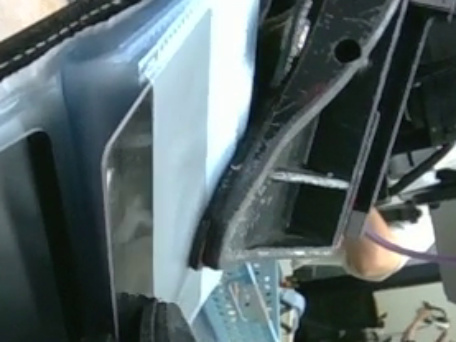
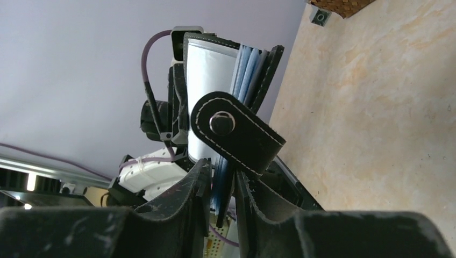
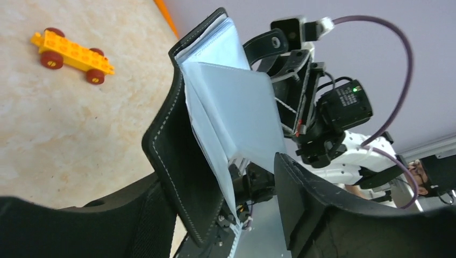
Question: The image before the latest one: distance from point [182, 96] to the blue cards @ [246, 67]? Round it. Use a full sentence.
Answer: The actual distance between point [182, 96] and the blue cards @ [246, 67] is close to 0.14 m.

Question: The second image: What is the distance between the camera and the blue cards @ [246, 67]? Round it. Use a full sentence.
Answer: The blue cards @ [246, 67] sits 0.12 m from the camera.

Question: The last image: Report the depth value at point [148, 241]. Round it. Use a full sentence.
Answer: Point [148, 241] is at a depth of 0.09 m.

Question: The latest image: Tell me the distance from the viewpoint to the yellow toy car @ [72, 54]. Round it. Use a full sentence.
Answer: The yellow toy car @ [72, 54] has a depth from the camera of 0.36 m.

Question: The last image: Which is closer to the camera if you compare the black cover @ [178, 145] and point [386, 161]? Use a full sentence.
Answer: For the black cover @ [178, 145] versus point [386, 161], closer to the camera is the black cover @ [178, 145].

